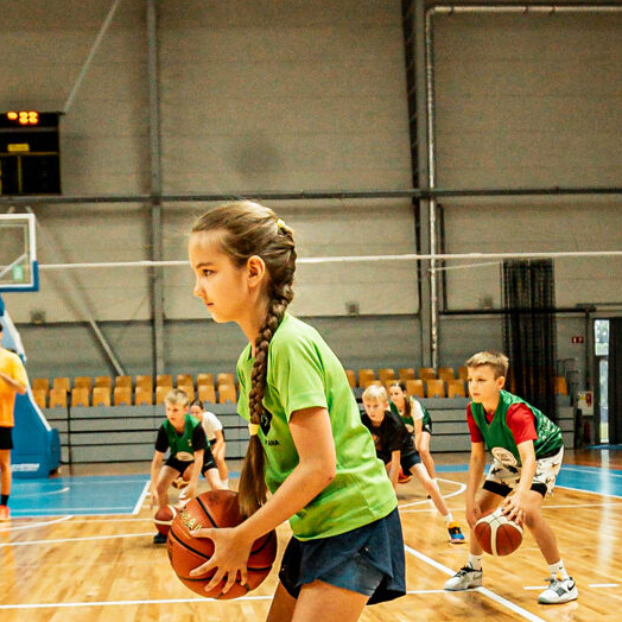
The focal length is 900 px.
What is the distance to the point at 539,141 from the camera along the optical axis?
17549 mm

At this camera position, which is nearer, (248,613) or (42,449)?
(248,613)

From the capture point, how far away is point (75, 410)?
15.4 metres

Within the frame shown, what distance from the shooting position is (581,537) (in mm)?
6962

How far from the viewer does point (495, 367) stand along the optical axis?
4.57 meters

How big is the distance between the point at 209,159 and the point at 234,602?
12873 millimetres

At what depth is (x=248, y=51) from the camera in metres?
17.1

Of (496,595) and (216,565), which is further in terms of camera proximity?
(496,595)

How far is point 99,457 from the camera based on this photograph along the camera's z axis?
15.4 m

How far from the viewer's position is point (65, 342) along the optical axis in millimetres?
16652

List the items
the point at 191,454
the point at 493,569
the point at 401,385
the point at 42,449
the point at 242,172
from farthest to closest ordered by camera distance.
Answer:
1. the point at 242,172
2. the point at 42,449
3. the point at 401,385
4. the point at 191,454
5. the point at 493,569

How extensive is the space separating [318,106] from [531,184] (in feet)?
14.3

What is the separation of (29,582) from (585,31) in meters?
15.9

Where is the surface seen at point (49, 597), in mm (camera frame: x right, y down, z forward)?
(-1520, 1664, 5187)

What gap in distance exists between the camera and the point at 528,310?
16435mm

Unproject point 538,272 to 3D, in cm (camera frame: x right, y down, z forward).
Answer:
(415, -70, 1647)

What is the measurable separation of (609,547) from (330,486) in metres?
5.19

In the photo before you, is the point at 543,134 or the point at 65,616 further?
the point at 543,134

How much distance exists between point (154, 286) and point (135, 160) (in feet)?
7.90

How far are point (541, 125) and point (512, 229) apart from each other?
2.15m

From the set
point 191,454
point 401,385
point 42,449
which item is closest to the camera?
point 191,454

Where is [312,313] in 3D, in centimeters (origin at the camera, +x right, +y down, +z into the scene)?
(3, 6, 1708)

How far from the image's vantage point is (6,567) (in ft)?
20.1
